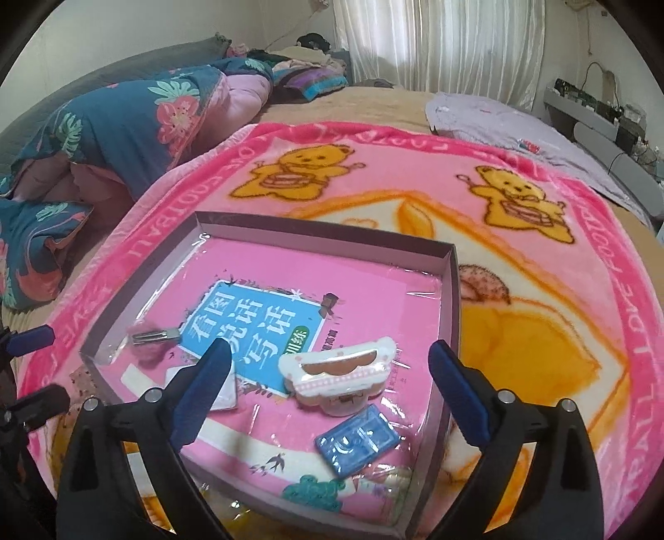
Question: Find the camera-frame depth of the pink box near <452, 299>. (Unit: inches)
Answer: 7.1 inches

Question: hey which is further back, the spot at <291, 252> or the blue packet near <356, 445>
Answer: The spot at <291, 252>

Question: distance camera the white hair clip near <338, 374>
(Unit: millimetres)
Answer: 148 millimetres

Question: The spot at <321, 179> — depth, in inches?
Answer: 14.8 inches

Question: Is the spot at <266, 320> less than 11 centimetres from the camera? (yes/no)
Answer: No

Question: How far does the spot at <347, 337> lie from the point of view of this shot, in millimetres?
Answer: 194 millimetres

